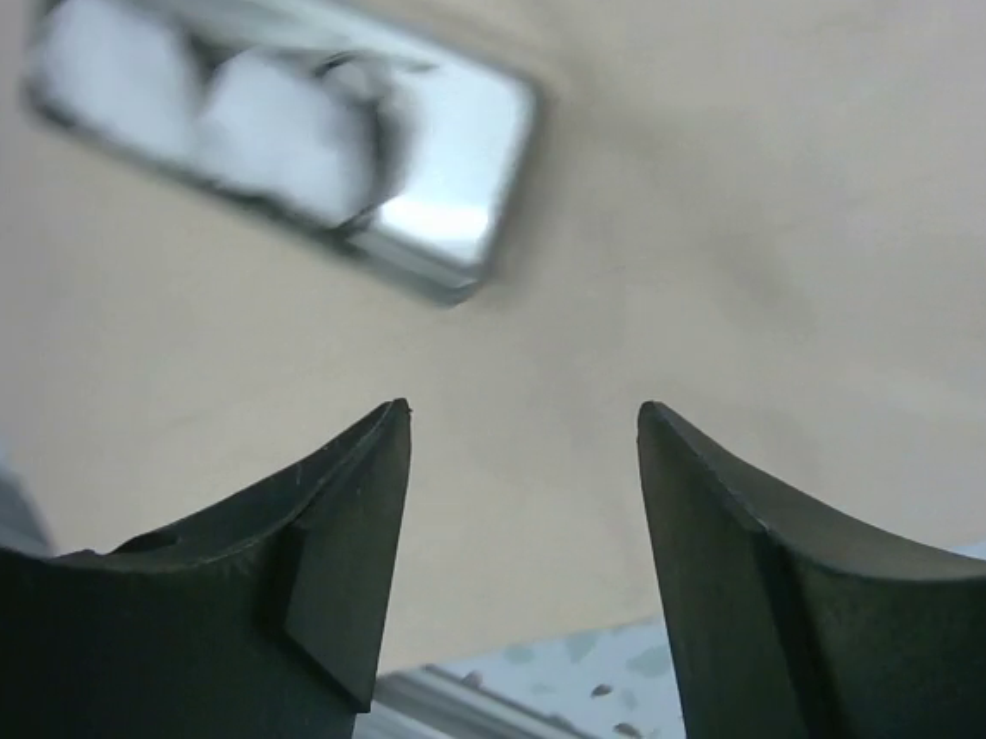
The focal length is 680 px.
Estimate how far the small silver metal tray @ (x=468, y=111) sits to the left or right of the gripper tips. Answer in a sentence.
The lateral offset of the small silver metal tray @ (x=468, y=111) from the gripper fingertips is 2.2 cm to the left.
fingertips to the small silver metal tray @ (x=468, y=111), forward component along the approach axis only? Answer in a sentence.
The approach depth from the fingertips to the small silver metal tray @ (x=468, y=111) is about 14.6 cm.
